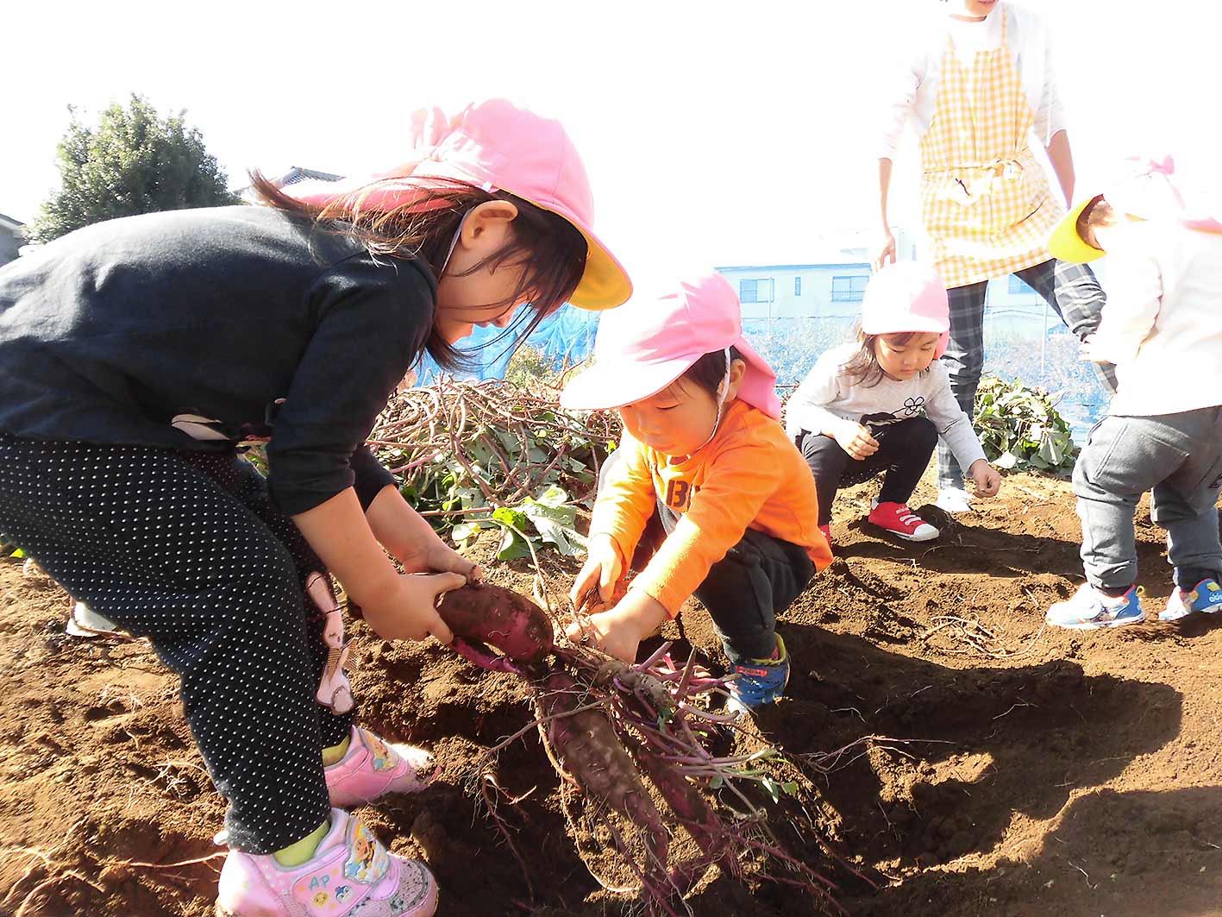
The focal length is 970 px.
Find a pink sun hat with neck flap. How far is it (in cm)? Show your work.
Location: (491, 167)
Opposite edges: (301, 182), (626, 270)
Apparent span = sqrt((626 - 301)^2 + (270 - 182)^2) = 337 px
Physical span: about 26.6 cm
Distance = focal length * physical span / apparent span = 970 * 26.6 / 337 = 76.6 cm
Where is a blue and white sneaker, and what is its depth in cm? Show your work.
Location: (1096, 609)
Opposite edges: (1045, 615), (1140, 606)
Apparent span = sqrt((1140 - 1045)^2 + (615 - 606)^2) = 95 px
Physical span: about 13.5 cm
Distance = focal length * physical span / apparent span = 970 * 13.5 / 95 = 137.8 cm
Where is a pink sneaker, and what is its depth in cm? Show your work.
Location: (378, 769)
Opposite edges: (327, 778), (434, 762)
Apparent span = sqrt((434 - 327)^2 + (778 - 762)^2) = 108 px
Physical span: about 10.8 cm
Distance = focal length * physical span / apparent span = 970 * 10.8 / 108 = 97.0 cm
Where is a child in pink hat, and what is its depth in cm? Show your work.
Location: (697, 486)
Opposite edges: (667, 296), (737, 706)
Apparent span = sqrt((737 - 667)^2 + (706 - 296)^2) = 416 px
Physical span: about 46.9 cm
Distance = focal length * physical span / apparent span = 970 * 46.9 / 416 = 109.4 cm
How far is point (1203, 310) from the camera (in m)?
1.23
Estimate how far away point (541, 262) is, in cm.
79.1
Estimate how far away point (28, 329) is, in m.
0.71
